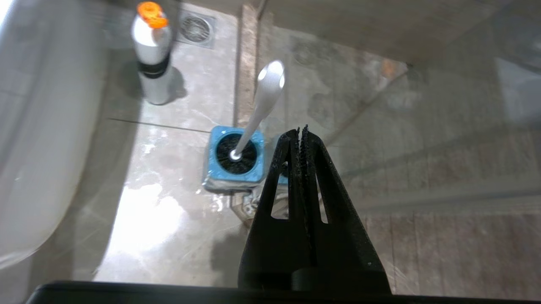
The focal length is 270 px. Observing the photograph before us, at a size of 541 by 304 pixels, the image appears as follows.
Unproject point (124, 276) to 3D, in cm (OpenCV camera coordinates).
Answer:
(-29.0, 24.5, 52.9)

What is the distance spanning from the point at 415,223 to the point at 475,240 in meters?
0.225

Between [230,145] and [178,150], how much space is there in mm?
191

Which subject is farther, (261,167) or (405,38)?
(405,38)

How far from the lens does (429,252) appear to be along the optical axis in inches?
29.64

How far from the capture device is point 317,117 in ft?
2.471

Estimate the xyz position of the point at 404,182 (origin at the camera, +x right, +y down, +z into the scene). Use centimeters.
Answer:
(38.5, 8.6, 78.0)

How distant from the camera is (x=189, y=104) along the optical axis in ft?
2.197

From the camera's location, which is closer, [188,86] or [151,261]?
[151,261]

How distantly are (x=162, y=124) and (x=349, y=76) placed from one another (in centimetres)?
56.3

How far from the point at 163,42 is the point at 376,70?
0.681m

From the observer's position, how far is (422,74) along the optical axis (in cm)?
94.5

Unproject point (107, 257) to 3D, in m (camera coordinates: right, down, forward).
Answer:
(-0.325, 0.208, 0.530)

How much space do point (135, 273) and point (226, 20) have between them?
676 millimetres

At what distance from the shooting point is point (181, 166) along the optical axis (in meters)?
0.621

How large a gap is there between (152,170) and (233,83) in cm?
30.3

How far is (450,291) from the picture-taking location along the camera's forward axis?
731 mm

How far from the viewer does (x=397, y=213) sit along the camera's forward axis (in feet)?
2.490

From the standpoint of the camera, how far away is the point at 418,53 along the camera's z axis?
0.898 metres

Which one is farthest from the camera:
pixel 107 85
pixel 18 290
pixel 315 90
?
pixel 315 90

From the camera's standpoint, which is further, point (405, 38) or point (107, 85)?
point (405, 38)

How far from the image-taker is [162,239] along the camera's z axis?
56.8cm

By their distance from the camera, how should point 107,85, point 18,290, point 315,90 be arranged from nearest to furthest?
point 18,290 < point 107,85 < point 315,90
